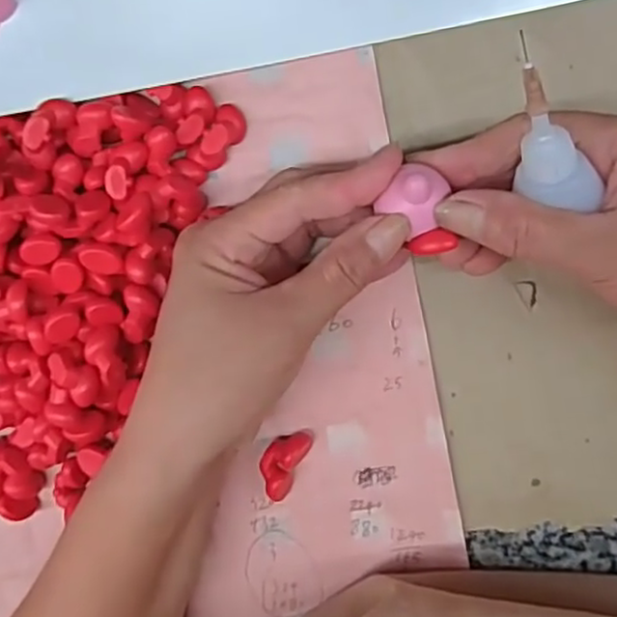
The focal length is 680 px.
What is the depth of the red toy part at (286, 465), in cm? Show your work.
Opposite edges: (306, 430), (271, 502)
True size ≈ 3.5 cm
Size in pixels = √((306 − 271)² + (502 − 430)²) = 80 px
Distance from the camera = focal length × true size ÷ size in pixels = 680 × 3.5 ÷ 80 = 29.8 cm
